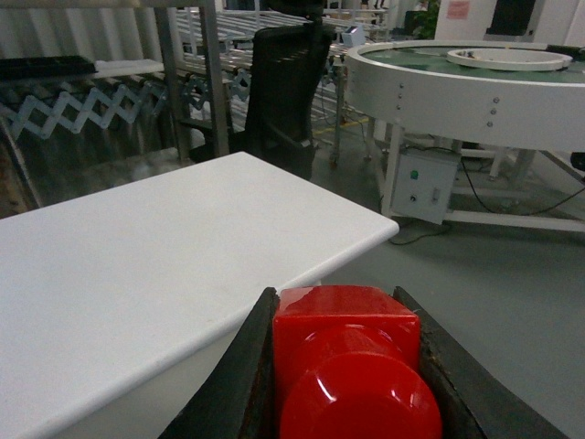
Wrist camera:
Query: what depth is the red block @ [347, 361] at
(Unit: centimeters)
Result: 6.6 cm.
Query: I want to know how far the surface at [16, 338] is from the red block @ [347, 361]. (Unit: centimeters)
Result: 50.5 cm.
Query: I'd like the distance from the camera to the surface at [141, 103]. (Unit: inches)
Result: 66.2 in.
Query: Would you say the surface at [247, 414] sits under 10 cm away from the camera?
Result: Yes.
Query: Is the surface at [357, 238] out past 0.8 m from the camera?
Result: No.
